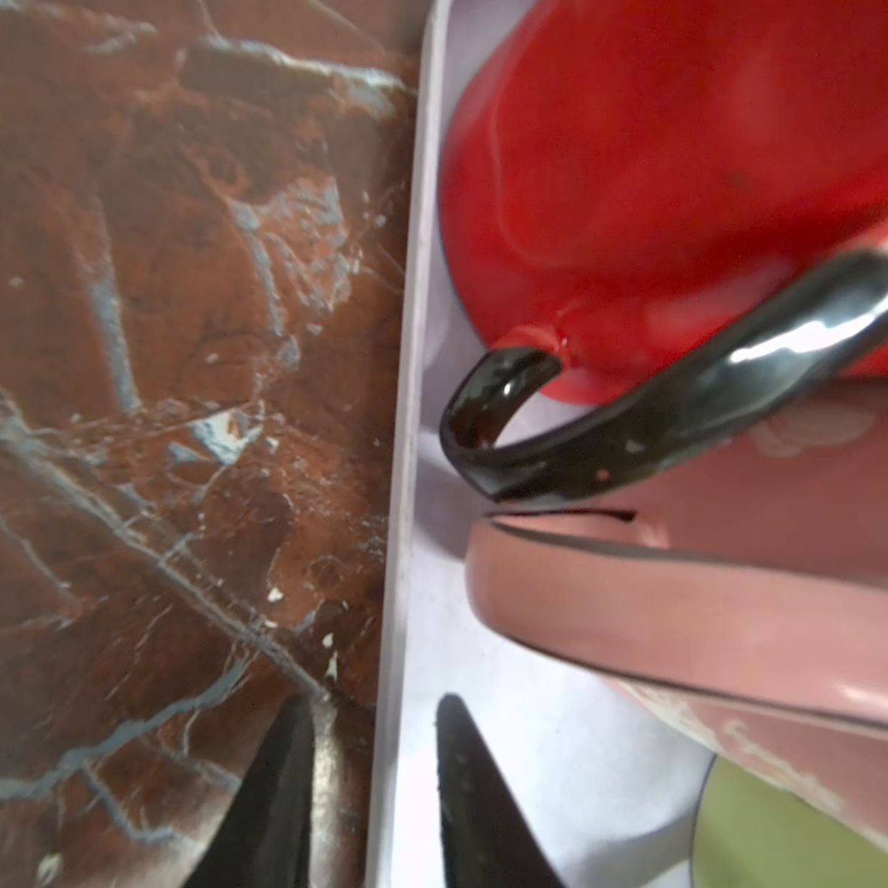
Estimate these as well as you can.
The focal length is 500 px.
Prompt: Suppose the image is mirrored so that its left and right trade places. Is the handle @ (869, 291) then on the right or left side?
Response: Left

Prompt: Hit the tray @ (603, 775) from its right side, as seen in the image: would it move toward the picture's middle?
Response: Yes

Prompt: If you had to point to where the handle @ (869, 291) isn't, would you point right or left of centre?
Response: Left

